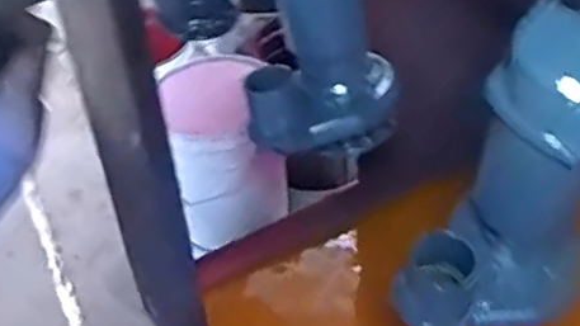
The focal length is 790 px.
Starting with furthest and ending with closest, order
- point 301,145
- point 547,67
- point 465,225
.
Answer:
point 301,145 > point 465,225 > point 547,67

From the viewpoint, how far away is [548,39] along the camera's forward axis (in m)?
0.724

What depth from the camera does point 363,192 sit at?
5.703 ft

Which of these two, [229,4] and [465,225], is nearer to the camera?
[465,225]

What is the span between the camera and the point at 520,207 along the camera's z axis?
89.0 centimetres

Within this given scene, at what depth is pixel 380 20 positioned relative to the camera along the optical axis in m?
1.742

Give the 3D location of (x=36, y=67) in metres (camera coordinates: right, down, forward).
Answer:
(-0.183, -0.069, 0.582)

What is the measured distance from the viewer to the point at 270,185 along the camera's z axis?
1.787 meters

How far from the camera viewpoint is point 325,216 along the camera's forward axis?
165.6 centimetres

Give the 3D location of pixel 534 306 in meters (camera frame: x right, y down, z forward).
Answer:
(0.278, 0.163, 0.883)

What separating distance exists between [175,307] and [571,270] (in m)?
0.638

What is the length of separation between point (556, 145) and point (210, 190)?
1.131 meters

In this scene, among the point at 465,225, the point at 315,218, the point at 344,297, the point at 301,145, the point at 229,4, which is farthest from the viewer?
the point at 344,297

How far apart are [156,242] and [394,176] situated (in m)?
0.649

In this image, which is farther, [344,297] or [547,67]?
[344,297]

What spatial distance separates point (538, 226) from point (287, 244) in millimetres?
849

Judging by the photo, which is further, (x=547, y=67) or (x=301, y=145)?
(x=301, y=145)

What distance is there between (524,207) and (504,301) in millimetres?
109

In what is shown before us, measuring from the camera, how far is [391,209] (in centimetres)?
179.8

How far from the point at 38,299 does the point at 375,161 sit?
1.054 meters

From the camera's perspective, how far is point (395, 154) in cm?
170.5

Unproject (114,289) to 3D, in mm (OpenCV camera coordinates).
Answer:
(-473, 344, 2188)

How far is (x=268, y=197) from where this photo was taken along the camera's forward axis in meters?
1.787
